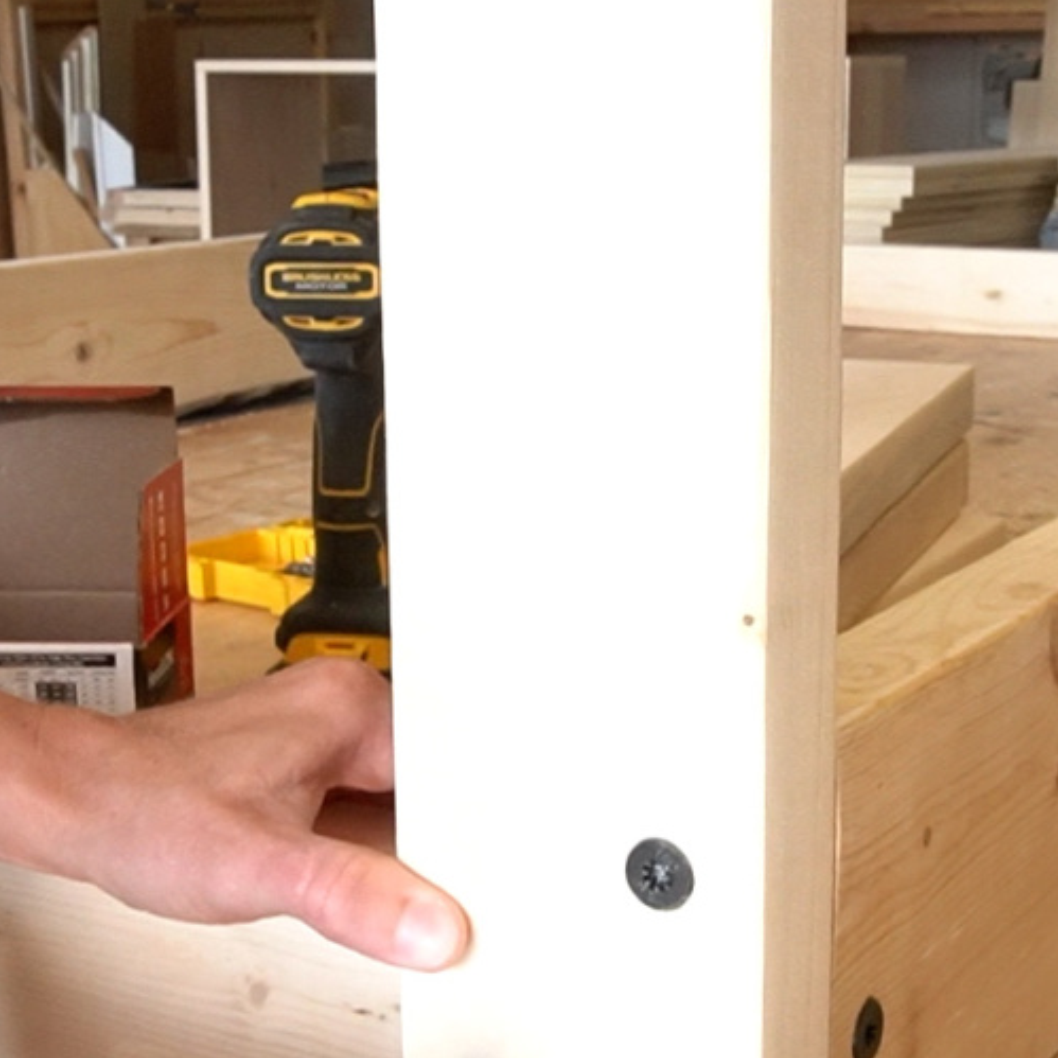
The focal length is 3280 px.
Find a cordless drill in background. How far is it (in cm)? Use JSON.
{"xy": [350, 412], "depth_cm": 108.9}
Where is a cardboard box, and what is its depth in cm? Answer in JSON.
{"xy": [1, 533], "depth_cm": 105.7}
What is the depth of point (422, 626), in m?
0.775
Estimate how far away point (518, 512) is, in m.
0.754
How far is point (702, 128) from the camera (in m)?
0.711
